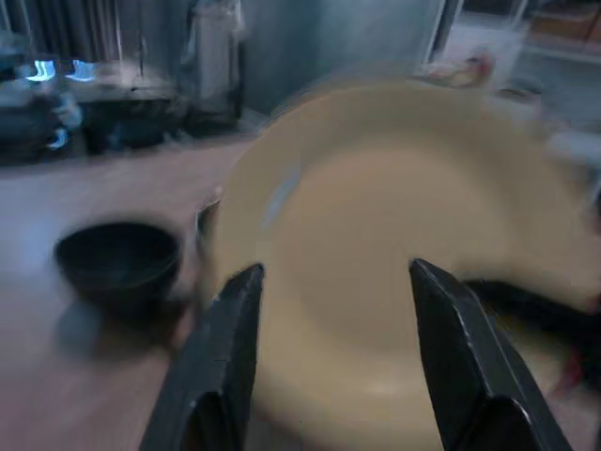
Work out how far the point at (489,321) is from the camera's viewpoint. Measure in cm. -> 7.6 centimetres
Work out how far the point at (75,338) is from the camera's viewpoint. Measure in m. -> 0.309 metres
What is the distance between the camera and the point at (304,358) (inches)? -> 7.6 inches
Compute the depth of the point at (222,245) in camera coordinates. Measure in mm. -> 186 millimetres
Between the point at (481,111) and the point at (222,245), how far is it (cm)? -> 16.5 centimetres
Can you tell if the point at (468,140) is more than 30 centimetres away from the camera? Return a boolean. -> false
